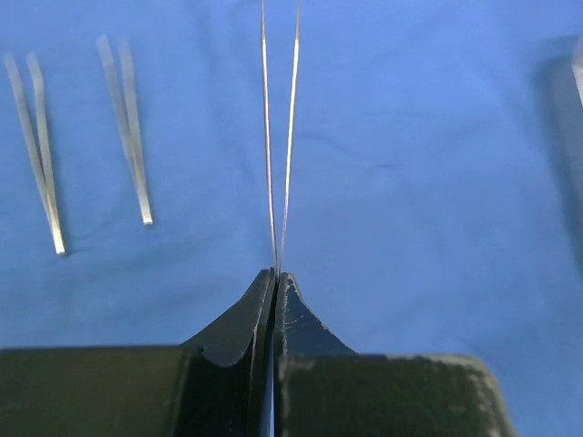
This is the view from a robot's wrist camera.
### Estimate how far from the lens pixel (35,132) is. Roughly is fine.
Somewhere near 209 mm.

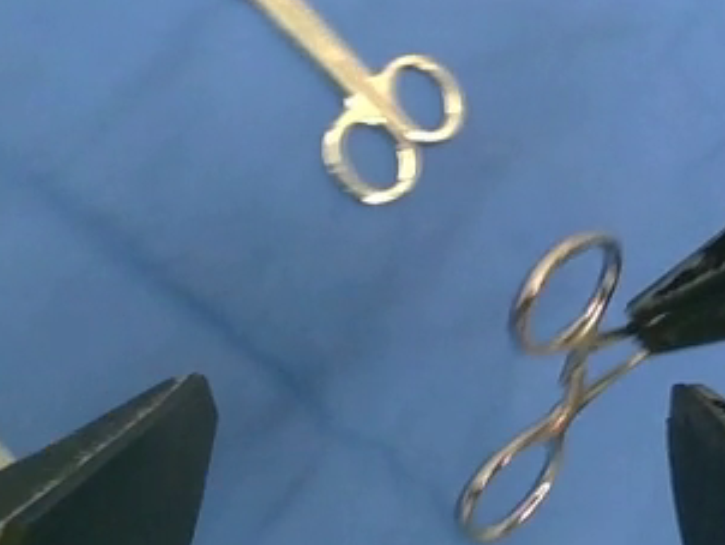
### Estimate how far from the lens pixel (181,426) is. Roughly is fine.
Somewhere near 138 mm.

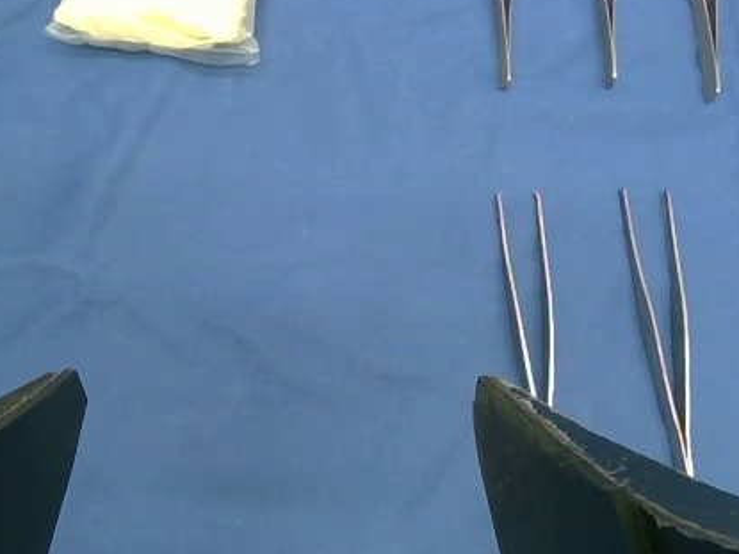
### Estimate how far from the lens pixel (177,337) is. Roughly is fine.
Somewhere near 272 mm.

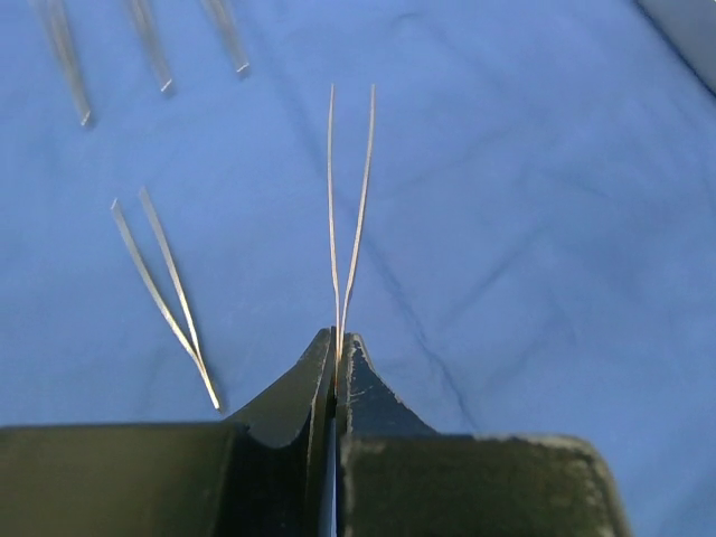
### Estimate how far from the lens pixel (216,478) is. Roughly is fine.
Somewhere near 33 mm.

